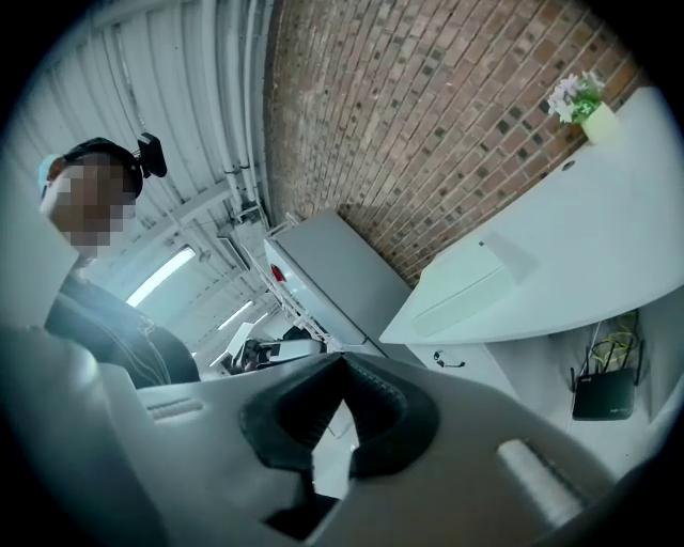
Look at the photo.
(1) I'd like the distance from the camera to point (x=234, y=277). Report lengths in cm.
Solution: Somewhere near 318.9 centimeters.
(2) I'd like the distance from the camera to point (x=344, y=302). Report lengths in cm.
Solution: Somewhere near 92.7 centimeters.
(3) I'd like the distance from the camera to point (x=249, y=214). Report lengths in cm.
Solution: Somewhere near 208.1 centimeters.
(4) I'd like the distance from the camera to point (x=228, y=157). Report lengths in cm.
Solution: Somewhere near 110.8 centimeters.
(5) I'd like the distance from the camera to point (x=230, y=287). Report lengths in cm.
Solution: Somewhere near 344.6 centimeters.
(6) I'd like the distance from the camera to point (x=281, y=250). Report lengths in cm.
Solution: Somewhere near 94.2 centimeters.
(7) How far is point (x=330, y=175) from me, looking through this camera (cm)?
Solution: 106.0 centimeters or so.
